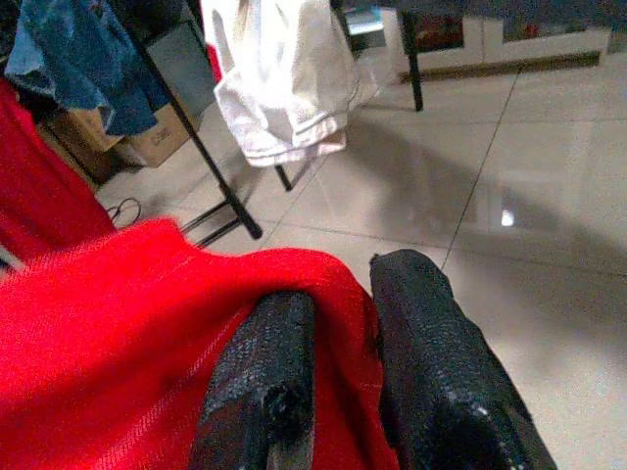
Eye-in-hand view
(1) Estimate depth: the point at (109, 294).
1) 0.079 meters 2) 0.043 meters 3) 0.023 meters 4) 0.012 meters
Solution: 1)
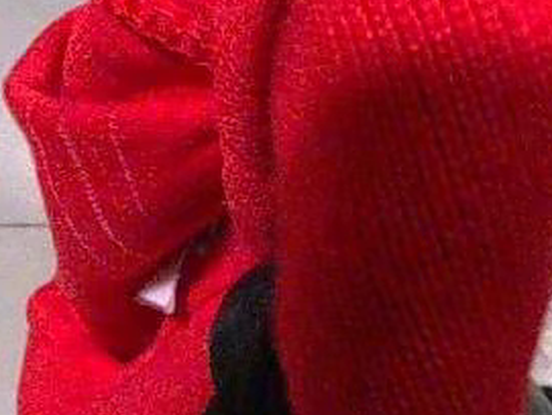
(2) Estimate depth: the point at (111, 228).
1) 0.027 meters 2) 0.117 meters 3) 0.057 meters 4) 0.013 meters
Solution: 2)
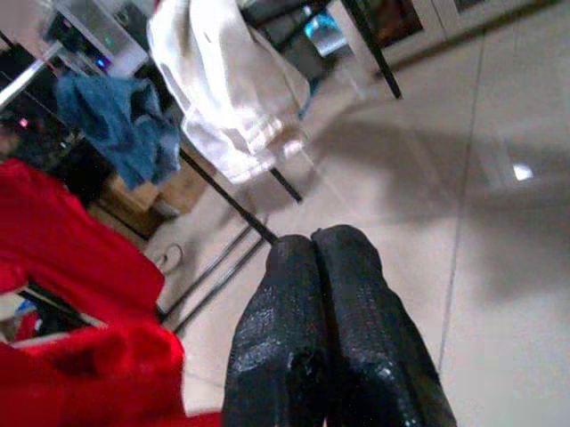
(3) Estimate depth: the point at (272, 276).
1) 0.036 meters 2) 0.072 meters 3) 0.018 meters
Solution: 2)
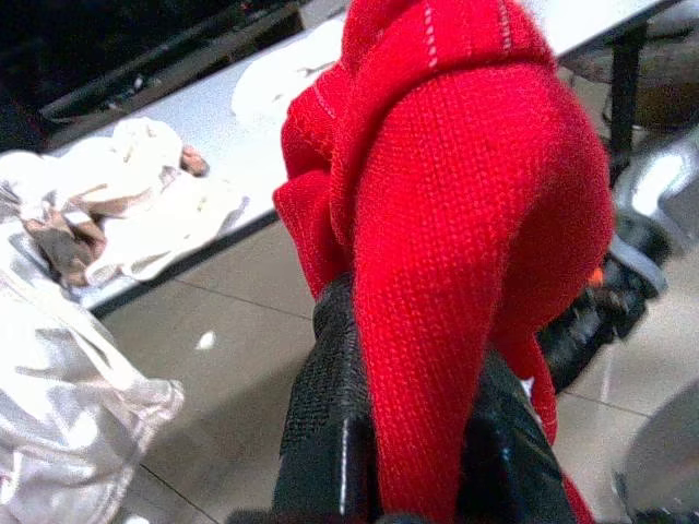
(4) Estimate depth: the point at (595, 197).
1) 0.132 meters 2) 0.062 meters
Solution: 2)
